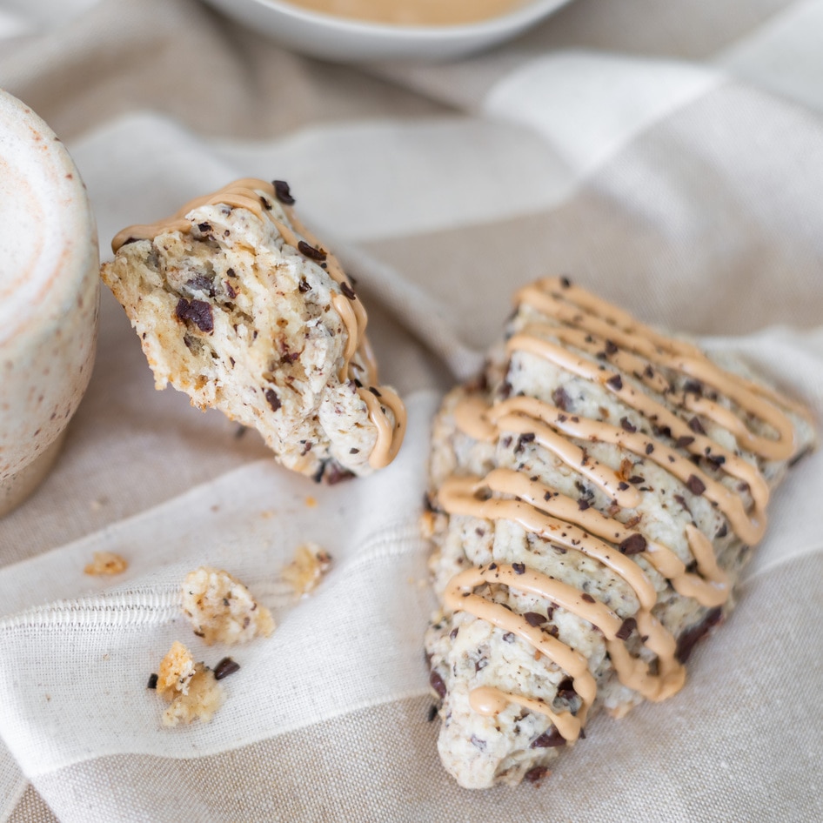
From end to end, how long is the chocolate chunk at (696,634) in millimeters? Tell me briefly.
Probably 13 mm.

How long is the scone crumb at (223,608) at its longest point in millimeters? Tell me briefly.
Around 19 mm, longest side.

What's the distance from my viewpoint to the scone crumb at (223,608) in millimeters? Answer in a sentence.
The camera is 240 mm from the scone crumb at (223,608).

